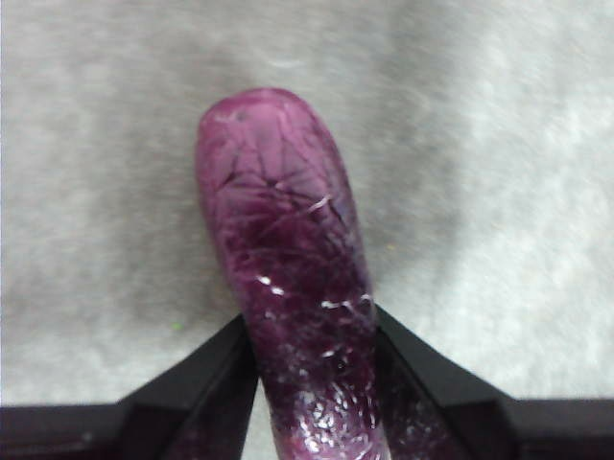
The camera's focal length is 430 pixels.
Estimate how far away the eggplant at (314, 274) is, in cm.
10.3
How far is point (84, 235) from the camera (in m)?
0.12
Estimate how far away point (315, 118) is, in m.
0.10
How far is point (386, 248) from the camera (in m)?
0.15
